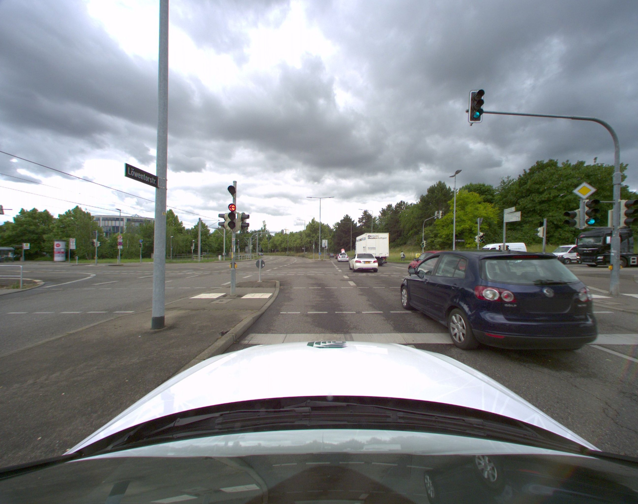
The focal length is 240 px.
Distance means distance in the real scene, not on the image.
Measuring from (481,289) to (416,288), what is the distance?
88.6 inches

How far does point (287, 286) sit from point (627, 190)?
2807 inches

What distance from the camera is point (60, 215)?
52.8 meters

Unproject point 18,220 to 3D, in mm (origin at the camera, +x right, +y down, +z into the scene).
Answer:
(-64871, -6268, 50831)

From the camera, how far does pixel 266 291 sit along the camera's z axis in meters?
8.94

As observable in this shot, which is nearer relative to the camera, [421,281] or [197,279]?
[421,281]

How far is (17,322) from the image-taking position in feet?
17.5

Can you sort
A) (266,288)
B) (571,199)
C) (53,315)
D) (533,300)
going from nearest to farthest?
(533,300) → (53,315) → (266,288) → (571,199)

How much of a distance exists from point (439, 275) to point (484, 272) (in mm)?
1174

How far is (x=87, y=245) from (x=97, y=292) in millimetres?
50674

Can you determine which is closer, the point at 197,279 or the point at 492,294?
the point at 492,294

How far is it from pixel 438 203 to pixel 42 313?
197 feet

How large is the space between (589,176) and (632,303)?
5235 centimetres

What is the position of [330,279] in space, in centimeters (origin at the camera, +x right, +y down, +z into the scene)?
(39, 157, 1313)

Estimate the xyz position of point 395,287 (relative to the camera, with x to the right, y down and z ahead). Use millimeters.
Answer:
(3042, 1526, 10103)

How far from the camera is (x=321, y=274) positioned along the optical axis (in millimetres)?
15943

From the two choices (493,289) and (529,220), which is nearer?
(493,289)

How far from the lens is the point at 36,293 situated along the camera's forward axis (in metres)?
9.30

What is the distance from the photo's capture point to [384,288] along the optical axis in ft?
31.8

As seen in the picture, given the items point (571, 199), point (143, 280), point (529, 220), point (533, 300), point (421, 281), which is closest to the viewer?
point (533, 300)

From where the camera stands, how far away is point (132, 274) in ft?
59.1

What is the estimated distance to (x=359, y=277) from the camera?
1414 centimetres

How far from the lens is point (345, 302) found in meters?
7.16
